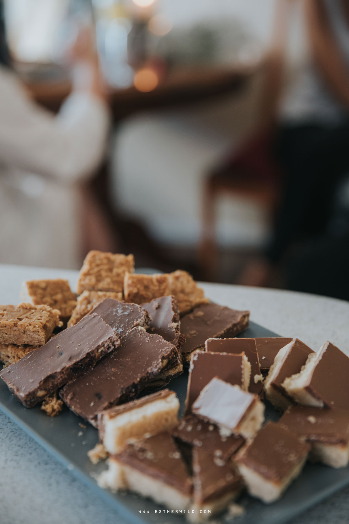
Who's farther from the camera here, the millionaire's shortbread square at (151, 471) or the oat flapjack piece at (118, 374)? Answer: The oat flapjack piece.
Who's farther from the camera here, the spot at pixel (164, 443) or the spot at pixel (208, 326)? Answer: The spot at pixel (208, 326).
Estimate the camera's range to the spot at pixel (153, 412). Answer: About 323 millimeters.
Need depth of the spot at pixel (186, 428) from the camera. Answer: About 318 millimeters.
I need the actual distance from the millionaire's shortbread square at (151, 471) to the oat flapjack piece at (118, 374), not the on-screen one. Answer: About 72 millimeters.
